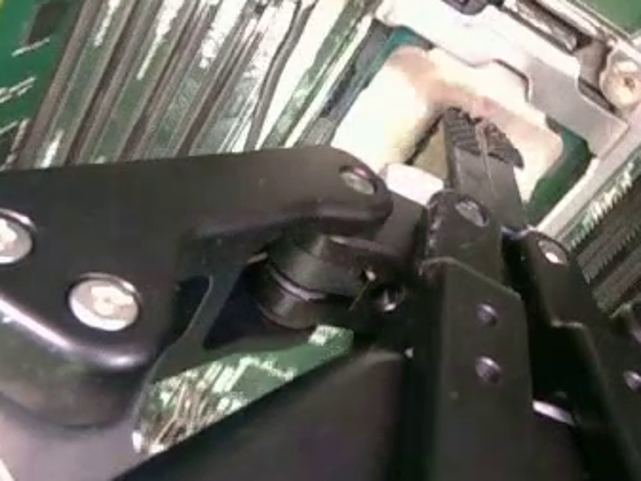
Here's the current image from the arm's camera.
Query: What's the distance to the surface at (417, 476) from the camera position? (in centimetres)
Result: Estimated at 6.6 centimetres.
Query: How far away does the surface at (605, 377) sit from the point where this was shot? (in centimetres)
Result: The depth is 8.9 centimetres.
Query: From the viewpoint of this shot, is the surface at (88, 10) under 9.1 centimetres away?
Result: no
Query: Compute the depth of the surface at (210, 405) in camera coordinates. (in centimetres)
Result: Roughly 22.4 centimetres from the viewpoint.
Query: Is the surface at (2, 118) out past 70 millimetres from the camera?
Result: yes
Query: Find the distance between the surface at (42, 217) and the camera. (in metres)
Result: The camera is 0.078 metres from the surface at (42, 217).
